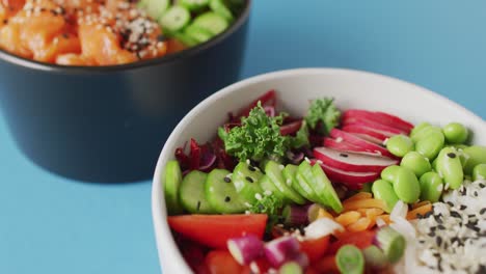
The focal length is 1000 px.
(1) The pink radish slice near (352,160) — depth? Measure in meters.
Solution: Somewhere near 0.398 m.
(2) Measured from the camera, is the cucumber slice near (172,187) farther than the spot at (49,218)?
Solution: No
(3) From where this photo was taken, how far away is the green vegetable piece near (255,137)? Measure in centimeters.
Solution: I'd estimate 40.0 cm.
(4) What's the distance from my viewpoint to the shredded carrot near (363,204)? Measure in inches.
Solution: I'd say 15.2 in.
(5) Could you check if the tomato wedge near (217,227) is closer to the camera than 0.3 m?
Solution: No
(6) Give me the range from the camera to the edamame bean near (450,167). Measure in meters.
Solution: It's about 0.387 m away.
